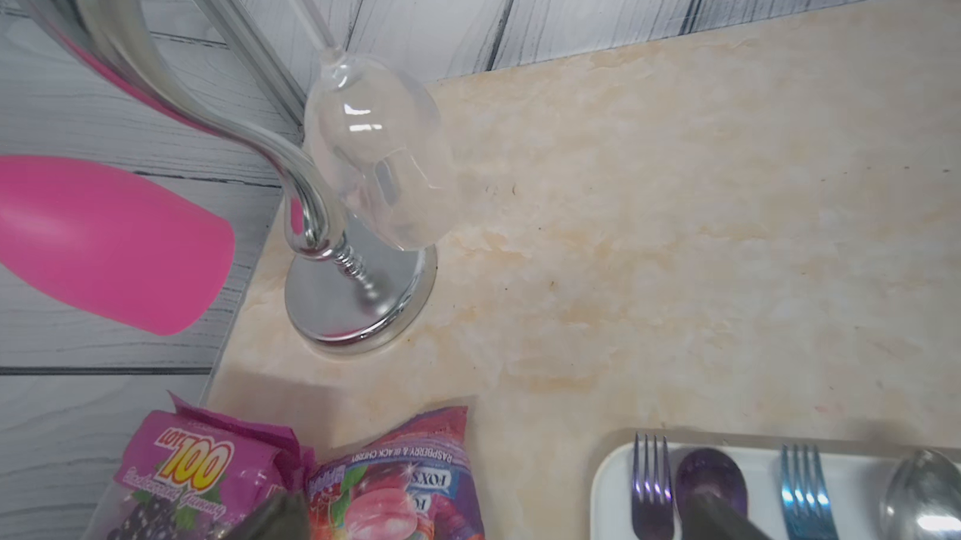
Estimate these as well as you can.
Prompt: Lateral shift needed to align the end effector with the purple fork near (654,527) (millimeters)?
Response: Just about 102 mm right.

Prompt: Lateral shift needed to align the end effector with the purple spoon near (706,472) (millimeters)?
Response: Just about 131 mm right.

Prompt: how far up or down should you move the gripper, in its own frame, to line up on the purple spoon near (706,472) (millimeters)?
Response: For the arm to point straight at the purple spoon near (706,472), its up/down shift in the gripper's frame is 110 mm down.

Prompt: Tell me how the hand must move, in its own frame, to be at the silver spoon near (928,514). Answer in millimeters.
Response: It's 220 mm right, 97 mm down and 61 mm forward.

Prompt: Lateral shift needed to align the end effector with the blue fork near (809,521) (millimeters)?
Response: Just about 179 mm right.

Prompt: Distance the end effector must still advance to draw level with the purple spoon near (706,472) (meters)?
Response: The purple spoon near (706,472) is 0.094 m ahead.

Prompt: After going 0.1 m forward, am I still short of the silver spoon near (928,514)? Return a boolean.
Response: False

